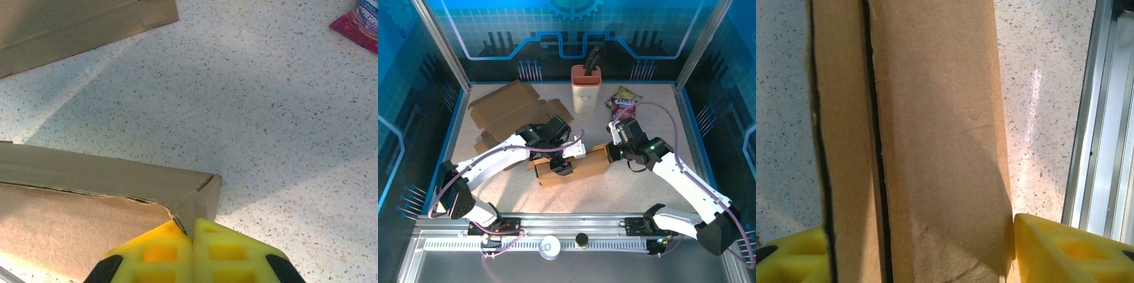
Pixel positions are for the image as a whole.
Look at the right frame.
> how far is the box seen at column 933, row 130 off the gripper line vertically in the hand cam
Go 4.2 centimeters up.
